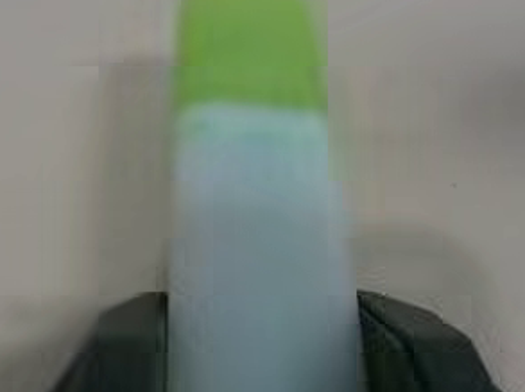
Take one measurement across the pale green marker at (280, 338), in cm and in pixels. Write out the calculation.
True span ≈ 2.5 cm
Opposite edges: (170, 342), (358, 336)
Span in pixels = √((358 − 170)² + (342 − 336)²) = 188 px
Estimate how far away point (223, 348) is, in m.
0.090
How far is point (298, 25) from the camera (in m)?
0.130
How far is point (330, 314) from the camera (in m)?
0.095
